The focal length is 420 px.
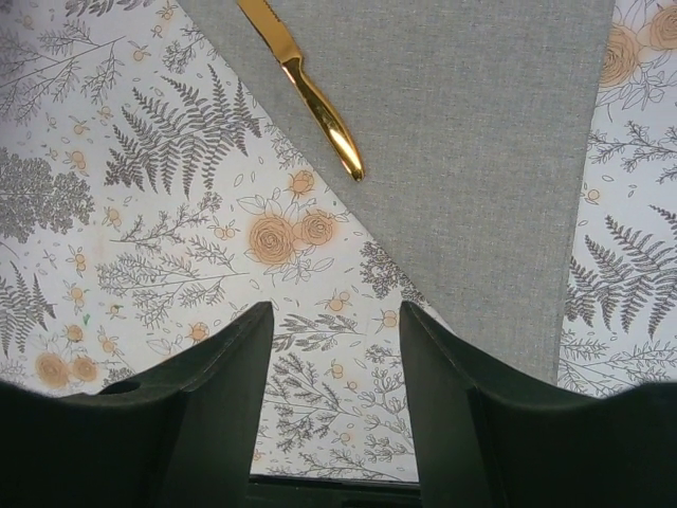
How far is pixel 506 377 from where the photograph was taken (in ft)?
0.269

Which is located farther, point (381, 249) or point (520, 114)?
point (381, 249)

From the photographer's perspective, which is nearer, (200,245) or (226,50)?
(226,50)

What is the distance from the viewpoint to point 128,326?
0.404m

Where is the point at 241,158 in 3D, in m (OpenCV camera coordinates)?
(-0.081, -0.083, 0.345)

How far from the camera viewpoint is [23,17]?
0.354 metres

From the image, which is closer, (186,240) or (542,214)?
(542,214)

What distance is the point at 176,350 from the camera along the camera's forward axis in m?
0.399

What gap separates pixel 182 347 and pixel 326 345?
142mm

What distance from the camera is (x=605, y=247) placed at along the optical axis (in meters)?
0.307

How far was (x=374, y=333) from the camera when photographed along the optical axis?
0.357 m

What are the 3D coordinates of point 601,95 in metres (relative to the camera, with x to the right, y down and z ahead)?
(0.183, -0.114, 0.287)

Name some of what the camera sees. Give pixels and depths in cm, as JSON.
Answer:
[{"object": "knife", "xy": [312, 101], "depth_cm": 31.8}, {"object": "napkin", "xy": [476, 127], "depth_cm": 30.5}]

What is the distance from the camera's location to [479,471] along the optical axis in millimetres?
65

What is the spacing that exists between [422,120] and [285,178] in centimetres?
11.8

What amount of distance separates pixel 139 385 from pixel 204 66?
1.058 feet

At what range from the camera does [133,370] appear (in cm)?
41.4

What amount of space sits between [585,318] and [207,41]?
0.370m
